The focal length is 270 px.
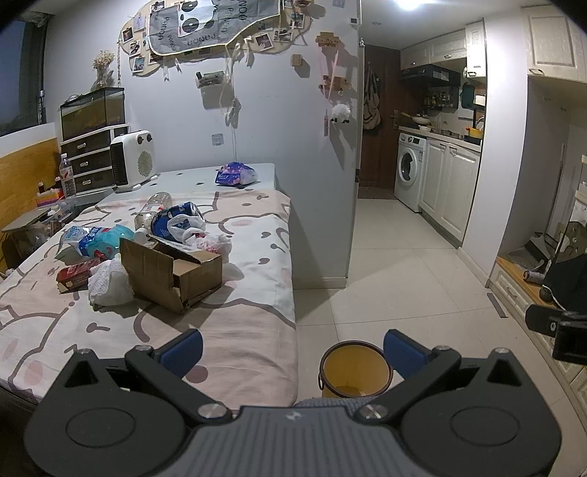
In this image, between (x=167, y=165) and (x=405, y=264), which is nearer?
(x=167, y=165)

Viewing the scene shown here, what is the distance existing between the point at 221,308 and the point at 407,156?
3048 millimetres

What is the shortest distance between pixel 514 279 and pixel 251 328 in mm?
1745

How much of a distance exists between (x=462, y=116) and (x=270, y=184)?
2.66m

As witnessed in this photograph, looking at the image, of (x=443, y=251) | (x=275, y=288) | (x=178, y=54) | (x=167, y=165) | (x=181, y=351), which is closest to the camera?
(x=181, y=351)

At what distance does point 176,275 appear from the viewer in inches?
12.34

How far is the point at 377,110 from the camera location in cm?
287.3

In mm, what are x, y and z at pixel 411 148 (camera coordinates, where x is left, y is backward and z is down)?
(-1295, -2598, -1303)

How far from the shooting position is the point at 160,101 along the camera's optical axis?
3.396ft

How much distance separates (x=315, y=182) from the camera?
130.9 cm

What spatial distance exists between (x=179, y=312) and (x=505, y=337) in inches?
65.41

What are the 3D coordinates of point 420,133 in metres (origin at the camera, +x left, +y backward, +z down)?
(-1.329, -2.395, -1.398)

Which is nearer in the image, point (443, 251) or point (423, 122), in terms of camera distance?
point (443, 251)

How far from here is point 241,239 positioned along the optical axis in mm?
527

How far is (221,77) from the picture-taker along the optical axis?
0.97m

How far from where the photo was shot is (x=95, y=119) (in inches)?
33.95

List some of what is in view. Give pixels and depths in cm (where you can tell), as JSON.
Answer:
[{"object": "pink-clothed table", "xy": [239, 294], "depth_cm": 37.4}, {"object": "clear bottle", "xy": [156, 204]}, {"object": "red packet", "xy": [75, 277], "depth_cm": 37.1}, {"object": "white heater", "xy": [132, 161], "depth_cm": 89.3}, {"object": "crumpled white tissue", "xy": [110, 283], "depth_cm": 33.0}, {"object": "open cardboard box", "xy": [172, 272], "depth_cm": 29.6}]

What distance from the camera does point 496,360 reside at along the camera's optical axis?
7.4 centimetres
